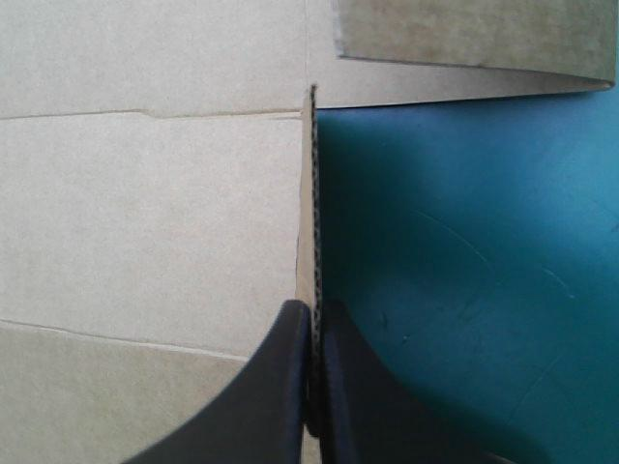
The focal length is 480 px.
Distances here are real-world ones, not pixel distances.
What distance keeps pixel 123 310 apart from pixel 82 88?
109mm

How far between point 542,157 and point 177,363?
181mm

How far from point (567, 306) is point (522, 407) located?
1.60 inches

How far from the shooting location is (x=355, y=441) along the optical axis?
2.52 inches

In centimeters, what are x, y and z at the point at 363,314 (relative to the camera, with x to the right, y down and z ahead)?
(2.2, 4.2, 19.2)

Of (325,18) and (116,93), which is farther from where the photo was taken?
(116,93)

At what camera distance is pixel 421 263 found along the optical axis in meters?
0.18

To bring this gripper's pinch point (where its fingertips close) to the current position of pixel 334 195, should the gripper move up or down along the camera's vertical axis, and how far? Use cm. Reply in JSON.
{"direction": "up", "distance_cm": 3.8}

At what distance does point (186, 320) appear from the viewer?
0.23 meters

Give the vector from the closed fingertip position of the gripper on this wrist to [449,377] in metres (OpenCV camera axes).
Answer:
(0.052, 0.032, 0.060)

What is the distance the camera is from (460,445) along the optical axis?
64 mm

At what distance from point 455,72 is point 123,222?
163 millimetres

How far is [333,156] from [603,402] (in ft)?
0.42

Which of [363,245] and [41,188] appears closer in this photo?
[363,245]

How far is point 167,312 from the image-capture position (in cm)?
22.8

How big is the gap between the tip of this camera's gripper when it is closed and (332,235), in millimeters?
75

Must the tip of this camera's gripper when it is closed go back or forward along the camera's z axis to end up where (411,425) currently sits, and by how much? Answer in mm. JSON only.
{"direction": "back", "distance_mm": 53}

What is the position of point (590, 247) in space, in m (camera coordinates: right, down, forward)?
(0.094, 0.013, 0.161)

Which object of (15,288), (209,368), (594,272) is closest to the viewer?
(594,272)

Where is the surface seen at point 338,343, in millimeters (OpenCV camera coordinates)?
(6, 27, 96)

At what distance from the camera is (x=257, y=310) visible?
0.21 m

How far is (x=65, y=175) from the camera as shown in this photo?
0.24 metres

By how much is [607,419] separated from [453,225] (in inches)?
3.27

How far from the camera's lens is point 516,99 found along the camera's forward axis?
16.4 cm

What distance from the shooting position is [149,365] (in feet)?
0.77

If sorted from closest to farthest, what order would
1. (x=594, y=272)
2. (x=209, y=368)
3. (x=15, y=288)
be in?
(x=594, y=272)
(x=209, y=368)
(x=15, y=288)

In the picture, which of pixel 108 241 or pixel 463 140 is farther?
pixel 108 241
